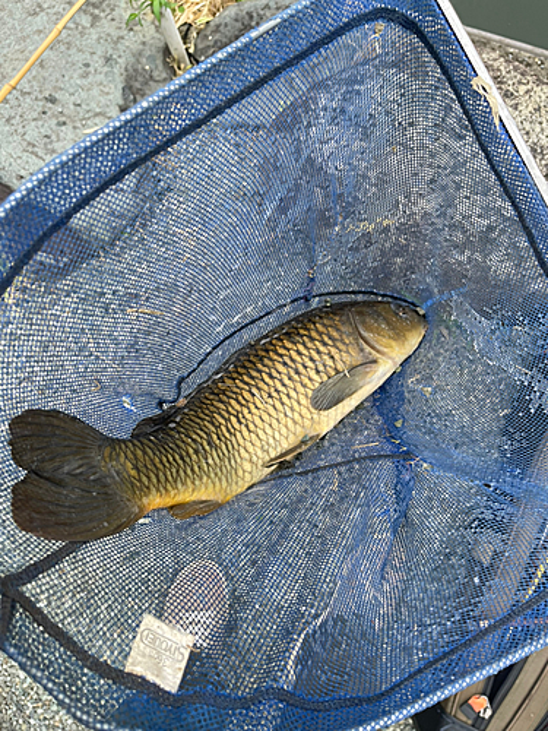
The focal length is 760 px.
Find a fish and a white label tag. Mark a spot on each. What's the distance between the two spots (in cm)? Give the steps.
Fish: at (211, 426), depth ≈ 78.1 cm
White label tag: at (160, 652), depth ≈ 68.6 cm
Difference across the image ≈ 20.0 cm
Depth difference = 78.1 − 68.6 = 9.5 cm
Distance = √(difference across the image² + depth difference²) = √(20.0² + 9.5²) = 22.1 cm
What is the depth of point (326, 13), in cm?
66.1
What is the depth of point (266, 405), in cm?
79.6
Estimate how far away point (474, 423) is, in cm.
82.1
